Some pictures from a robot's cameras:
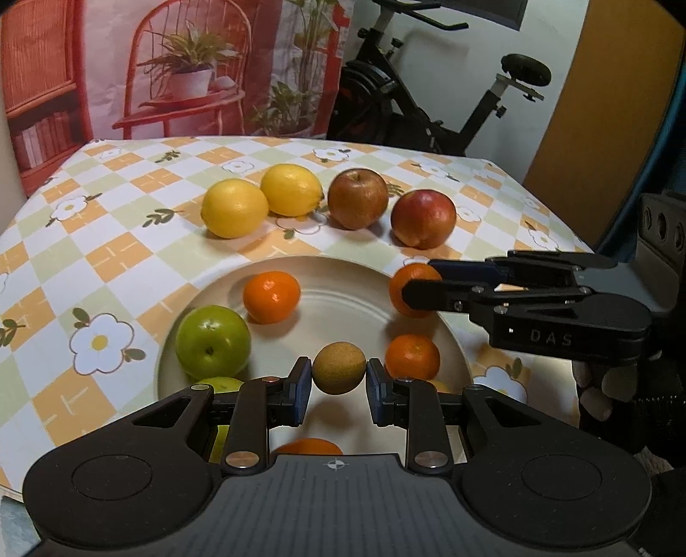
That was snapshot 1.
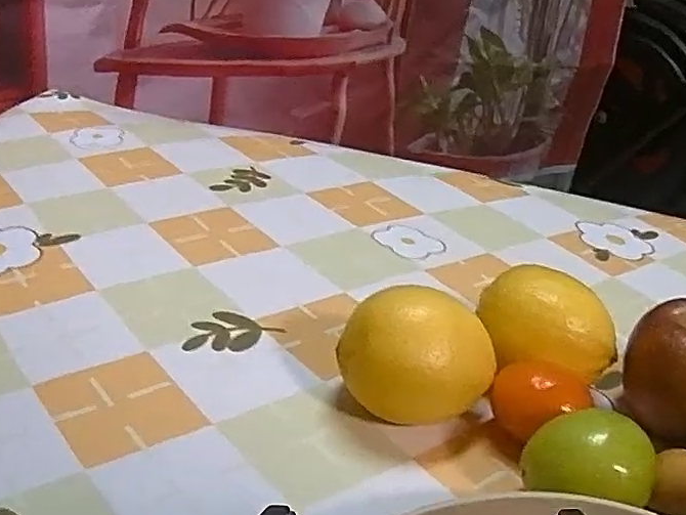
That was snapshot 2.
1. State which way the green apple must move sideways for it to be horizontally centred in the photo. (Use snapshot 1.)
Right
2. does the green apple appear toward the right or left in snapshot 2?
Right
